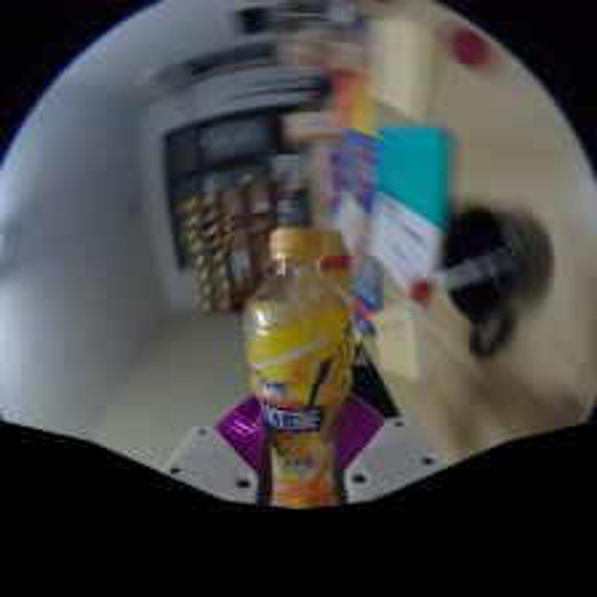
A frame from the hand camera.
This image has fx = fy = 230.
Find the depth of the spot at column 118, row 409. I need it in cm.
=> 163.3 cm
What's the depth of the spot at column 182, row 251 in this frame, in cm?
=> 324.2 cm
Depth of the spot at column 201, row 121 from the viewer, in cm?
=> 254.1 cm
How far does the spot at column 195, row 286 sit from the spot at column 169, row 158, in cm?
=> 214.6 cm
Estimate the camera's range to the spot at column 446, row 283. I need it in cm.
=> 16.2 cm
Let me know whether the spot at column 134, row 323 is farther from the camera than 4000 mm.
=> no
